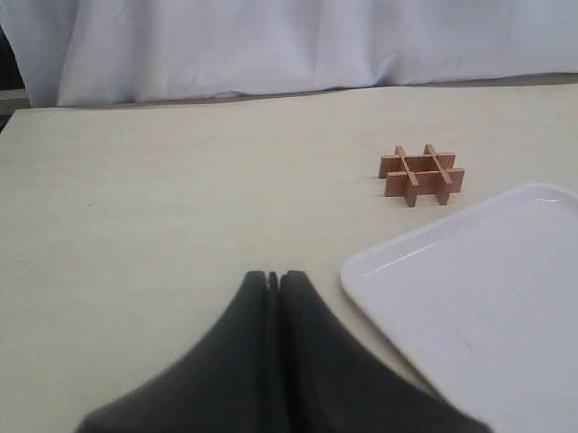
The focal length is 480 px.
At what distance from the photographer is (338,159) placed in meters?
0.52

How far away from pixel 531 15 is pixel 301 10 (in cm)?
32.0

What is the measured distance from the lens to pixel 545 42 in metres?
0.68

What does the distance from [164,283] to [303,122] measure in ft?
1.00

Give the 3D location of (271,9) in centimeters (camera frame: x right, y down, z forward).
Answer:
(-2.2, -26.2, 59.9)

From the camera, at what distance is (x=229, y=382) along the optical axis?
0.07m

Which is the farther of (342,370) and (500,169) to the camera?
(500,169)

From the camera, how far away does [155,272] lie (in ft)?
1.25

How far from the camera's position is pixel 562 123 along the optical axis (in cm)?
58.8

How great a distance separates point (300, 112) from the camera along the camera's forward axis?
0.62m

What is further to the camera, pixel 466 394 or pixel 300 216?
pixel 300 216

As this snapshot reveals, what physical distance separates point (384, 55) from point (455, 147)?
0.21m

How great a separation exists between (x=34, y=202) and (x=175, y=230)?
14.8cm

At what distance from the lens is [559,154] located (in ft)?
1.72

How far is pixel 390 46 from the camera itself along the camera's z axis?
66.9 cm

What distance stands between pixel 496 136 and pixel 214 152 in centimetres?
32.7

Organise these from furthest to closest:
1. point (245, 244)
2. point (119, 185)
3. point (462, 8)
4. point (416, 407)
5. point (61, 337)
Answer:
1. point (462, 8)
2. point (119, 185)
3. point (245, 244)
4. point (61, 337)
5. point (416, 407)

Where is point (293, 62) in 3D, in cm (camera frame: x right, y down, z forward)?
(0.7, -21.0, 64.7)

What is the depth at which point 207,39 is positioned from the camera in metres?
0.60

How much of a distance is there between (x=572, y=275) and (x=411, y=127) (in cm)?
26.8

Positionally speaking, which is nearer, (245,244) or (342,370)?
(342,370)

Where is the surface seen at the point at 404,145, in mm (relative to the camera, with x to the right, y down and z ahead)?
(131, -81, 544)

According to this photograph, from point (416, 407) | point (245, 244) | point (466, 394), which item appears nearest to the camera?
point (416, 407)
